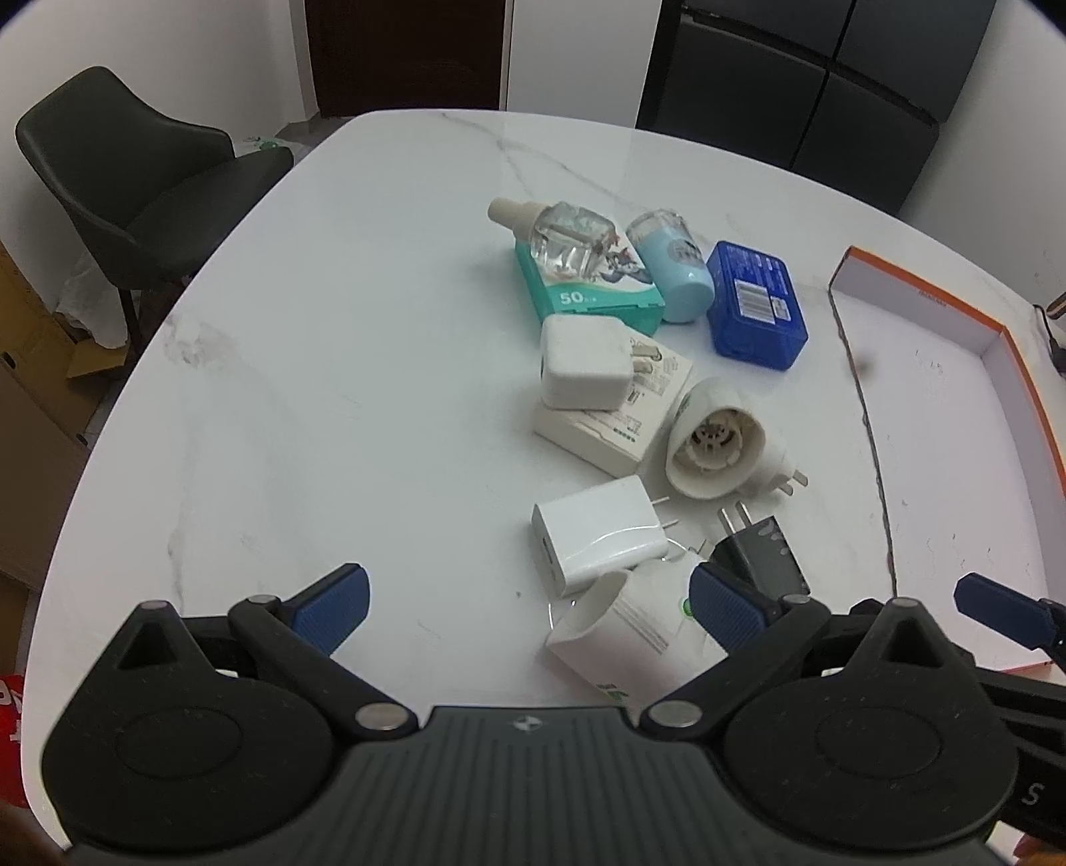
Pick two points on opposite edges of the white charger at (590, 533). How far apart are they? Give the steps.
Actual span ≈ 5.3 cm
Edge pixels: (545, 552), (654, 508)
Span in the image = √((654 - 545)² + (552 - 508)²) = 118 px
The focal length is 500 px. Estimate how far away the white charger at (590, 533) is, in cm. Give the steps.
Distance = focal length · actual span / span in the image = 500 · 5.3 / 118 = 22.5 cm
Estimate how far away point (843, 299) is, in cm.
35.2
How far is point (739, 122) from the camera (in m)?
1.009
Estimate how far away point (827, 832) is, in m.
0.034
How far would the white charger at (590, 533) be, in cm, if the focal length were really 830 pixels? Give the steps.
Distance = focal length · actual span / span in the image = 830 · 5.3 / 118 = 37.3 cm
